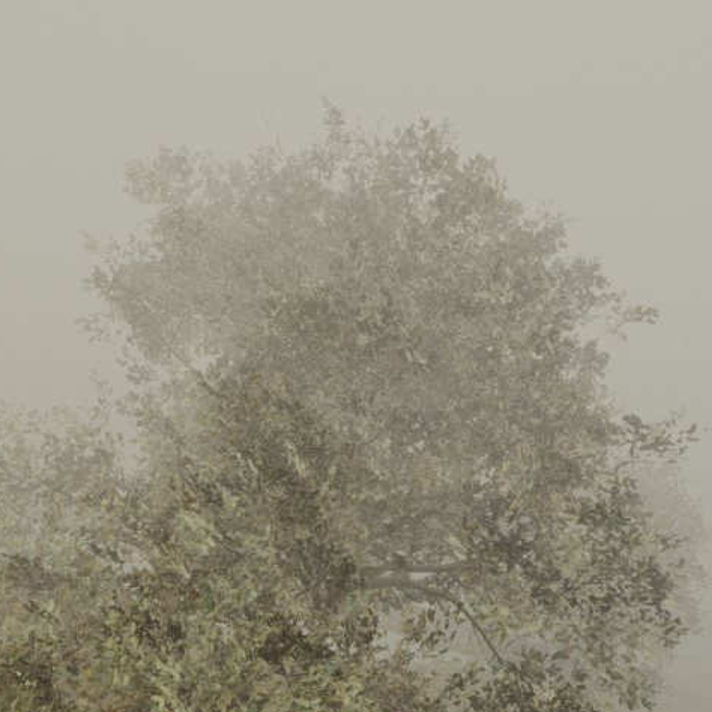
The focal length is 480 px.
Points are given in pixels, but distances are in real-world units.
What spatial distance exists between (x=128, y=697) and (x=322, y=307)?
850cm

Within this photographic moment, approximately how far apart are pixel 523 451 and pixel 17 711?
927 cm

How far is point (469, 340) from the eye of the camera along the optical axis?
9.53 metres

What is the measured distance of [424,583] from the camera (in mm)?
10950

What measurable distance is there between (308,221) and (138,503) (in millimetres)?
6694

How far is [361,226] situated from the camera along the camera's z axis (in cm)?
1163

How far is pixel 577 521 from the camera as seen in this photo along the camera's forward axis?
8615 millimetres

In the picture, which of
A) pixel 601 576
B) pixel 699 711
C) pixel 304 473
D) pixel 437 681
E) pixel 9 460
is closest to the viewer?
pixel 304 473

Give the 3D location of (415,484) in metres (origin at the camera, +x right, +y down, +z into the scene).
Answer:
(1.20, 2.56, 9.48)

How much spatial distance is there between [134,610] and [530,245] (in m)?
10.1

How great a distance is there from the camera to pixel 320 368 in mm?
10053

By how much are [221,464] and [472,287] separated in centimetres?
550

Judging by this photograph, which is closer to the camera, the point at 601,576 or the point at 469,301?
the point at 469,301

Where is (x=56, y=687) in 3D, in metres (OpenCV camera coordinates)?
(-4.65, 5.15, 7.40)

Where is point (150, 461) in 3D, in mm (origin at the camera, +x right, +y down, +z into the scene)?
(-5372, 2790, 12682)

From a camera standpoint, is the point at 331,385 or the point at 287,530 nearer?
the point at 287,530

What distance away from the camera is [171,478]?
764cm

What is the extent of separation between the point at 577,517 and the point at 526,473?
1671mm

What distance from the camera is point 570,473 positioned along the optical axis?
371 inches

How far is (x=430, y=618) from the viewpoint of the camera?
318 inches

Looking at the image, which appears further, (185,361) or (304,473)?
(185,361)

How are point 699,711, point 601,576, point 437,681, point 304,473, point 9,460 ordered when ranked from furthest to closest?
point 699,711
point 437,681
point 9,460
point 601,576
point 304,473
